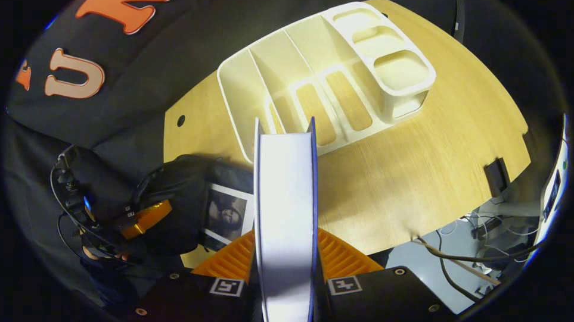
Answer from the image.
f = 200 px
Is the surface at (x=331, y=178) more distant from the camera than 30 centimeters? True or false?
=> True
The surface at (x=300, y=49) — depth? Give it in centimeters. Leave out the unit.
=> 33.7
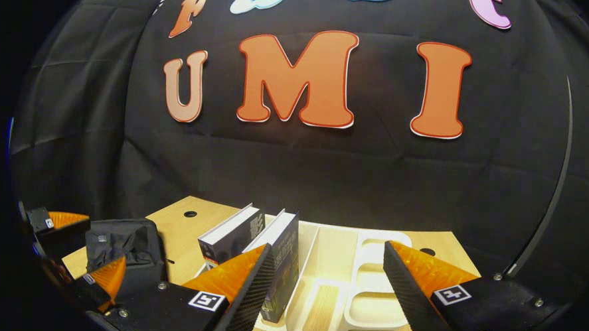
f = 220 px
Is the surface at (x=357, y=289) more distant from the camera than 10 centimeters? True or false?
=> True
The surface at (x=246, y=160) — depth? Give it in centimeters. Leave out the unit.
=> 70.5
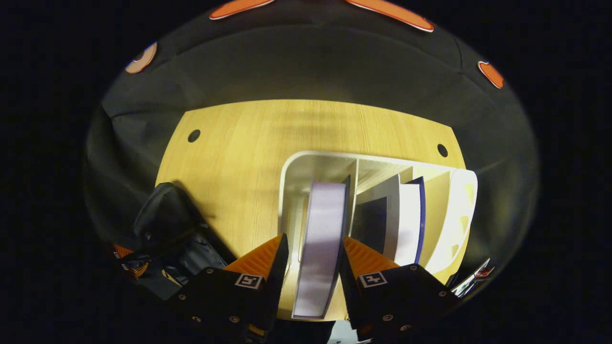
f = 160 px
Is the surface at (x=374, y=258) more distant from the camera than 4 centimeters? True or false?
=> True
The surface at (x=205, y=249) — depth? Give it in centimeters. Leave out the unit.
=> 26.2
